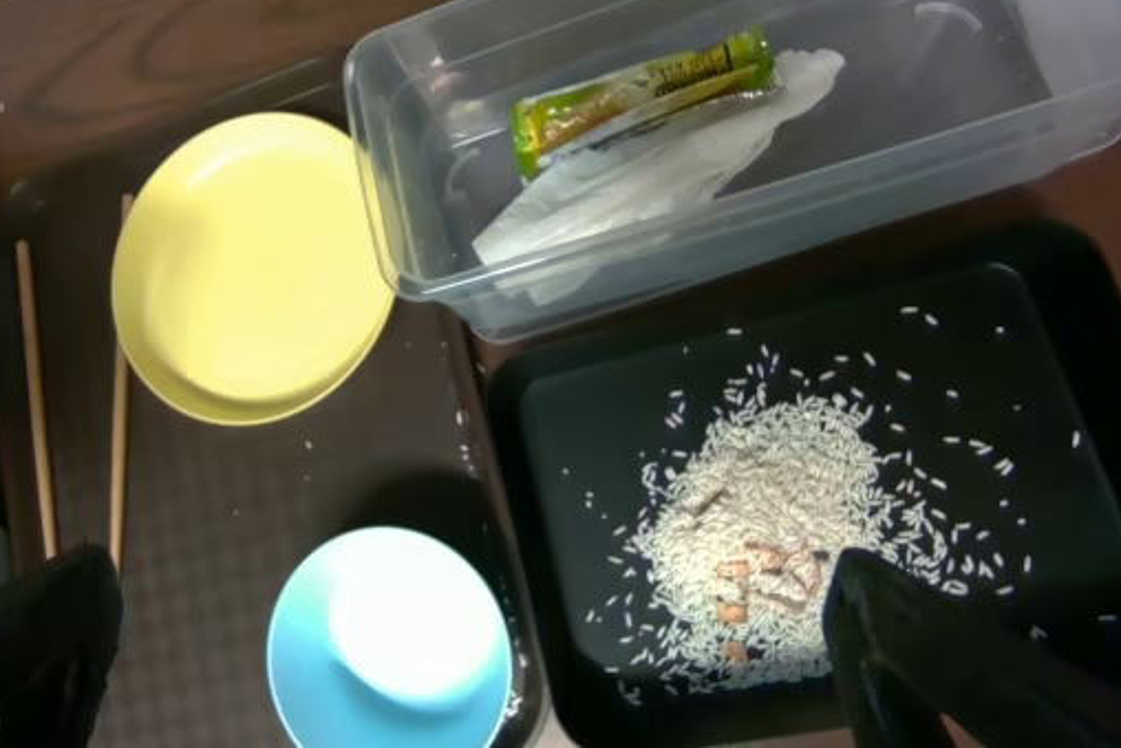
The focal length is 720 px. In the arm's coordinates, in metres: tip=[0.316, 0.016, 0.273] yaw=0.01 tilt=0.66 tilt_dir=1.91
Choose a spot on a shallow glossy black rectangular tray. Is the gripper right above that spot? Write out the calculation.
Shallow glossy black rectangular tray: at (1000, 396)
Spot straight below the gripper: (604, 520)
Error right in the picture: about 0.182 m
Error up in the picture: about 0.058 m
Picture right, in the arm's axes = (cos(yaw), sin(yaw)) = (cos(0.01), sin(0.01)) = (1.000, 0.010)
Picture up, in the arm's axes = (-sin(yaw), cos(yaw)) = (-0.010, 1.000)
Move = error right * picture right + error up * picture up = 0.182 * (1.000, 0.010) + 0.058 * (-0.010, 1.000) = (0.181, 0.060) m
New position = tip + move = (0.316, 0.016) + (0.181, 0.060) = (0.497, 0.076) m
Distance to move = sqrt(0.181^2 + 0.060^2) = 0.191 m
Lined up (within 0.02 m)? 0.191 >= 0.02, so no
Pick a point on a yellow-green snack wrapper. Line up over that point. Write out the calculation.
Yellow-green snack wrapper: at (641, 89)
Spot straight below the gripper: (604, 520)
Error right in the picture: about 0.028 m
Error up in the picture: about 0.217 m
Picture right, in the arm's axes = (cos(yaw), sin(yaw)) = (cos(0.01), sin(0.01)) = (1.000, 0.010)
Picture up, in the arm's axes = (-sin(yaw), cos(yaw)) = (-0.010, 1.000)
Move = error right * picture right + error up * picture up = 0.028 * (1.000, 0.010) + 0.217 * (-0.010, 1.000) = (0.026, 0.217) m
New position = tip + move = (0.316, 0.016) + (0.026, 0.217) = (0.342, 0.233) m
Distance to move = sqrt(0.026^2 + 0.217^2) = 0.219 m
Lined up before moving (within 0.02 m)? 0.219 >= 0.02, so no
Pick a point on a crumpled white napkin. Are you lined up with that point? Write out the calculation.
Crumpled white napkin: at (649, 175)
Spot straight below the gripper: (604, 520)
Error right in the picture: about 0.030 m
Error up in the picture: about 0.169 m
Picture right, in the arm's axes = (cos(yaw), sin(yaw)) = (cos(0.01), sin(0.01)) = (1.000, 0.010)
Picture up, in the arm's axes = (-sin(yaw), cos(yaw)) = (-0.010, 1.000)
Move = error right * picture right + error up * picture up = 0.030 * (1.000, 0.010) + 0.169 * (-0.010, 1.000) = (0.028, 0.169) m
New position = tip + move = (0.316, 0.016) + (0.028, 0.169) = (0.344, 0.185) m
Distance to move = sqrt(0.028^2 + 0.169^2) = 0.171 m
Lined up (within 0.02 m)? 0.171 >= 0.02, so no
